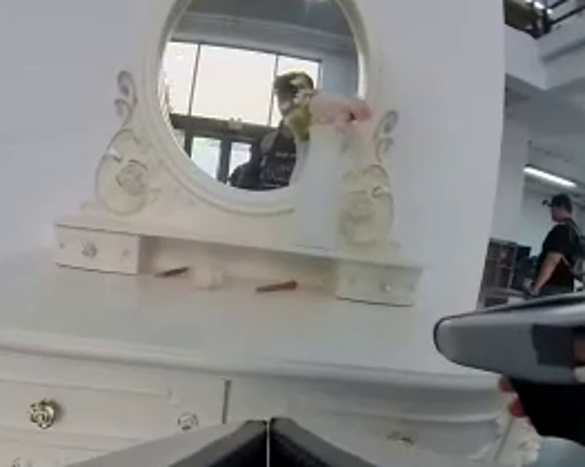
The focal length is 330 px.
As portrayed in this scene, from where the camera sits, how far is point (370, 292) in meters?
0.631

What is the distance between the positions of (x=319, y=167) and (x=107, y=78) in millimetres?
498

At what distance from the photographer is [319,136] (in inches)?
25.18

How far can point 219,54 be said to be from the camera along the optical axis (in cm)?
69.7

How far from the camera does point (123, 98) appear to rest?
2.099 ft

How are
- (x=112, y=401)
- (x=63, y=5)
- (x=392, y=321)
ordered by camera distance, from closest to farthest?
(x=112, y=401) → (x=392, y=321) → (x=63, y=5)

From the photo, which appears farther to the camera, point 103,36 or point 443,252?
point 443,252

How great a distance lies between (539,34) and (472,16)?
124.18 inches

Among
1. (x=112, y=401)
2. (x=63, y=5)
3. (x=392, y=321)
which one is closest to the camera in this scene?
(x=112, y=401)

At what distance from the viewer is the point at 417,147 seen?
76.6 centimetres

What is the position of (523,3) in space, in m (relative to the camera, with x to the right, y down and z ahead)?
(2.347, -2.370, 2.739)

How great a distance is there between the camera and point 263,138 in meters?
0.731

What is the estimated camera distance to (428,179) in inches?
30.69

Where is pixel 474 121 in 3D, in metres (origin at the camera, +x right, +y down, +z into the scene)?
(0.474, -0.298, 0.812)

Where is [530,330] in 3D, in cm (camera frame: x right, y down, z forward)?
(11.3, 4.3, 13.7)

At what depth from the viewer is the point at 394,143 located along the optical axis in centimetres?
74.9

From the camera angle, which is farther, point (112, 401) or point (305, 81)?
point (305, 81)

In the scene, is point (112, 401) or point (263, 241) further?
point (263, 241)

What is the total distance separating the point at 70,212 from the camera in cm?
64.9

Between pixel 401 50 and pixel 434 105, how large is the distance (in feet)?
0.506

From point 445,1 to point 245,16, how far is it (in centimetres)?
52.9

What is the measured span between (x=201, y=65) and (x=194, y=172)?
0.246 metres

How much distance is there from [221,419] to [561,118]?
14.929ft
